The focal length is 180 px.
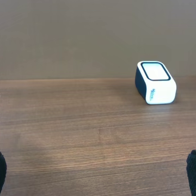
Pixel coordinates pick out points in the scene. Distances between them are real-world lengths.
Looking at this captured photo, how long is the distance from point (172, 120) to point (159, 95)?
0.079 metres

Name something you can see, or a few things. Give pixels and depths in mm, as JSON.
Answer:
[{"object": "scanner", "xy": [155, 89], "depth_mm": 470}]

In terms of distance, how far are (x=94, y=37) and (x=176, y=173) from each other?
0.442 m

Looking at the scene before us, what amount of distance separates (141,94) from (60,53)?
288mm

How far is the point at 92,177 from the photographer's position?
281 millimetres

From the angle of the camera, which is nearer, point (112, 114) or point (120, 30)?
point (112, 114)

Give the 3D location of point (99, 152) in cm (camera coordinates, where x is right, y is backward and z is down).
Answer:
(0.2, -32.9, 10.2)

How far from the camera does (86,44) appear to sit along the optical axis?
22.52 inches

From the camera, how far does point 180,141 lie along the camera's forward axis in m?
0.367

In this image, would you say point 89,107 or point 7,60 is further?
point 7,60

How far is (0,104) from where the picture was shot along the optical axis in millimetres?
451

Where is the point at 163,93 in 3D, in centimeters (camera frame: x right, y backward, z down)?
(17.8, -47.9, -1.1)

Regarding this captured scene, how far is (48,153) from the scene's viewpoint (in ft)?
1.051

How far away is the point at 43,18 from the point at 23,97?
0.778 ft

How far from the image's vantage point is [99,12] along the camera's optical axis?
0.531m

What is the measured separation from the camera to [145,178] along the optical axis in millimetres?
284

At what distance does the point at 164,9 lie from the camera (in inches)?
21.91

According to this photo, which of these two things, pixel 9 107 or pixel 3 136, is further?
pixel 9 107
